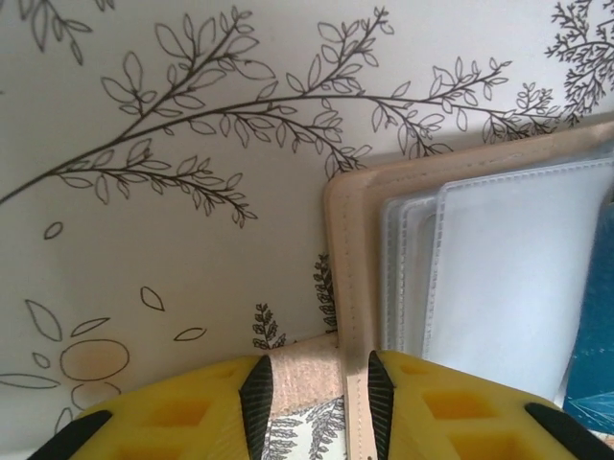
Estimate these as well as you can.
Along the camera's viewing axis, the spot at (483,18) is 7.7 centimeters out.
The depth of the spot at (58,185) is 6.3 centimeters.
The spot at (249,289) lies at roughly 8.4 centimeters from the camera.
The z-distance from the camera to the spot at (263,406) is 8.9 centimeters.
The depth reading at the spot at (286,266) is 8.4 centimeters.
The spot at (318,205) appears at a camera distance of 8.1 centimeters.
